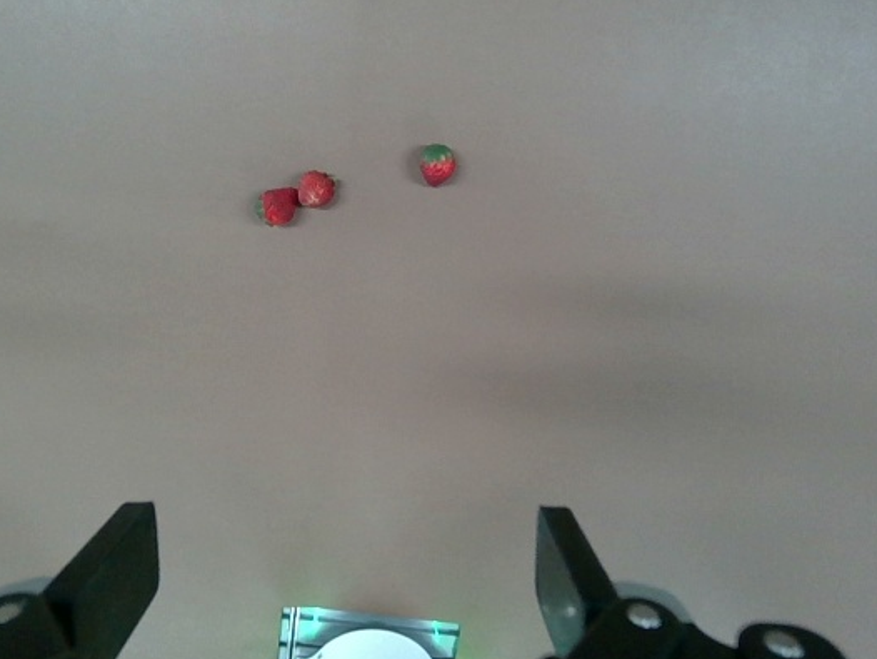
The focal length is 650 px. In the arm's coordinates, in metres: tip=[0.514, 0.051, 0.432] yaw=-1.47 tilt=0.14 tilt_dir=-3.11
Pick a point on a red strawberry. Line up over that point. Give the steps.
Red strawberry: at (437, 159)
Going straight down, the gripper lands at: (383, 231)
Error right in the image: about 0.047 m
Error up in the image: about 0.066 m
Image right, in the arm's axes = (cos(yaw), sin(yaw)) = (cos(-1.47), sin(-1.47)) = (0.101, -0.995)
Image up, in the arm's axes = (-sin(yaw), cos(yaw)) = (0.995, 0.101)
Move = error right * image right + error up * image up = 0.047 * (0.101, -0.995) + 0.066 * (0.995, 0.101) = (0.070, -0.040) m
Target = tip + move = (0.514, 0.051) + (0.070, -0.040) = (0.584, 0.011) m
Distance to move = sqrt(0.070^2 + (-0.040)^2) = 0.081 m
Lined up before the move (within 0.02 m)? 0.081 >= 0.02, so no
